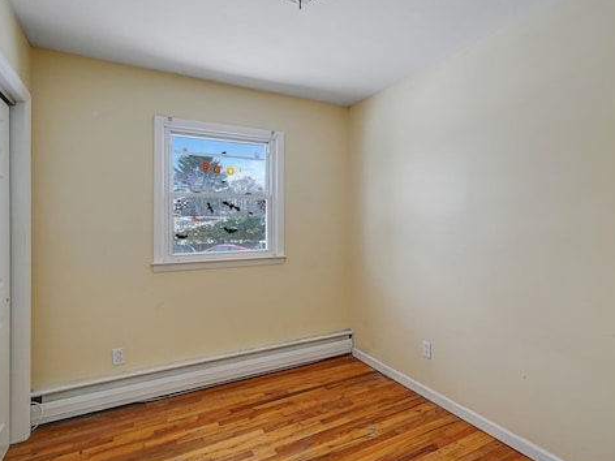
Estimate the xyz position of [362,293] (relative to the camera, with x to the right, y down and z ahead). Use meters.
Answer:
(0.54, 0.60, 3.44)

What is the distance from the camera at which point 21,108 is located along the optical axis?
2.31m

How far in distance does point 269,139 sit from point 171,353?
1.91 meters

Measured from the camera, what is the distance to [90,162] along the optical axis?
2677 millimetres

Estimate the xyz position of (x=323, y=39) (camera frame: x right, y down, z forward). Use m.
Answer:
(0.11, -1.20, 2.32)

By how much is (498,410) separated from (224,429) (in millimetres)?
1707

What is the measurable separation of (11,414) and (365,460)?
208 centimetres

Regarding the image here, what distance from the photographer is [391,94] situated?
3012mm

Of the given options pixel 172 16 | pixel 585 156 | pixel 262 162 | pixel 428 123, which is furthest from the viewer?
pixel 262 162

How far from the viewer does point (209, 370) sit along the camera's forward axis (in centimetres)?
302

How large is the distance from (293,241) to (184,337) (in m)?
1.19

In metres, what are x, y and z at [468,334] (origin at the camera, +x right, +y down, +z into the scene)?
(1.07, 0.68, 2.34)

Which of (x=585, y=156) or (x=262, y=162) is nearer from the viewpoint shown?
(x=585, y=156)

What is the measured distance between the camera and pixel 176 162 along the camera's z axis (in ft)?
9.82

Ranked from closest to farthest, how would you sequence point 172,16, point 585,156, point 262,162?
point 585,156, point 172,16, point 262,162

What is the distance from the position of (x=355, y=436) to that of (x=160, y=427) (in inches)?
48.7

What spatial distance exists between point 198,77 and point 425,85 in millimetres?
1748

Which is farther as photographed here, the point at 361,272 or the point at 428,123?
the point at 361,272

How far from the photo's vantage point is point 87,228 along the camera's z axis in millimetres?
2678

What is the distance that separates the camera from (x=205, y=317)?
9.97ft

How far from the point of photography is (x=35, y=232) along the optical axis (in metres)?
2.55

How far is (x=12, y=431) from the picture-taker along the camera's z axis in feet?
7.65

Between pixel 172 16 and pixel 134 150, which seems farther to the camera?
pixel 134 150
